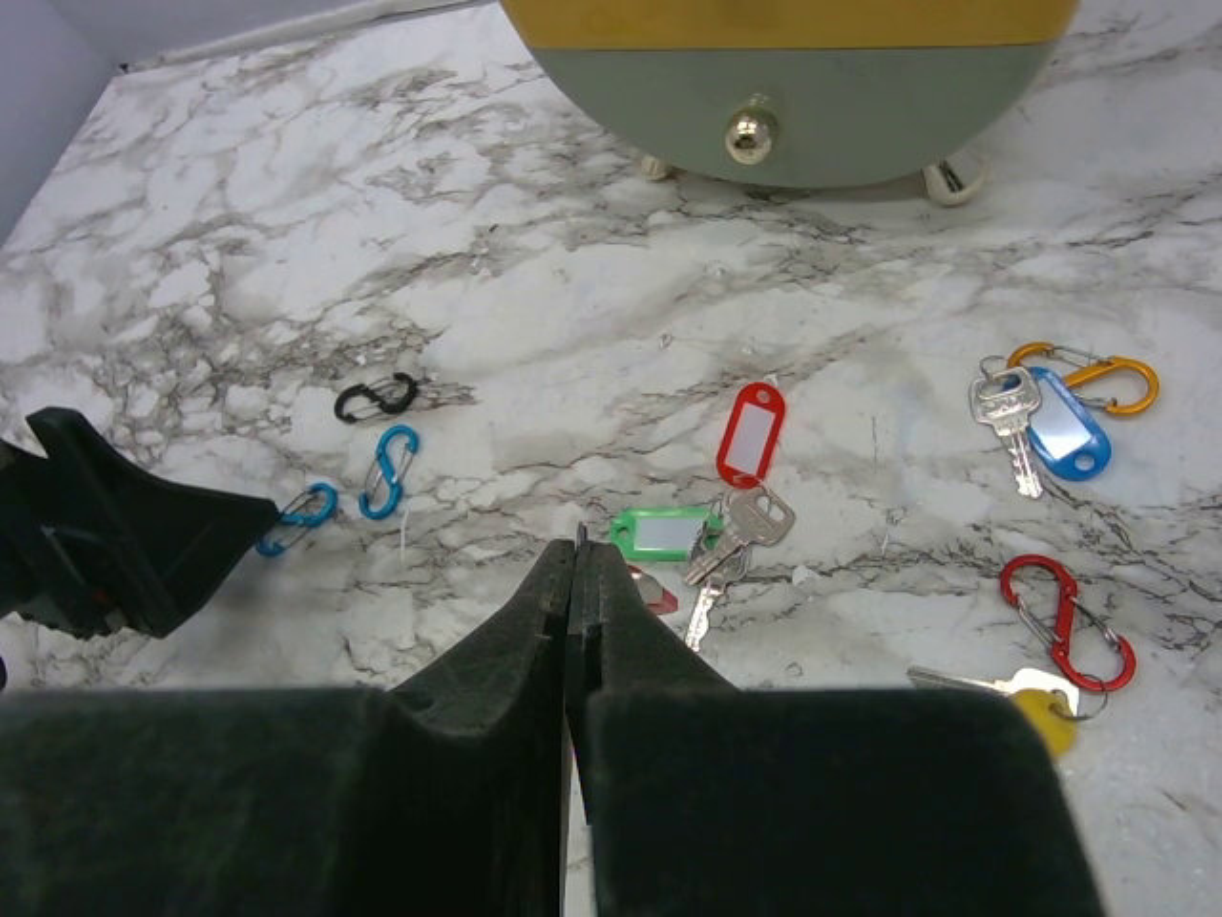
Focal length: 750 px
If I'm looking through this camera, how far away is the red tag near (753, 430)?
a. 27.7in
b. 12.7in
b
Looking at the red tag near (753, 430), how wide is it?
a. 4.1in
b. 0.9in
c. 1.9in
b
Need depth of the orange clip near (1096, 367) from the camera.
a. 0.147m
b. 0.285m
b
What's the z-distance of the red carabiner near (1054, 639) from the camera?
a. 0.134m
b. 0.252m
b
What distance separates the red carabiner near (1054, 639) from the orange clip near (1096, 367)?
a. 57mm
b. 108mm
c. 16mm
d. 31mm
b
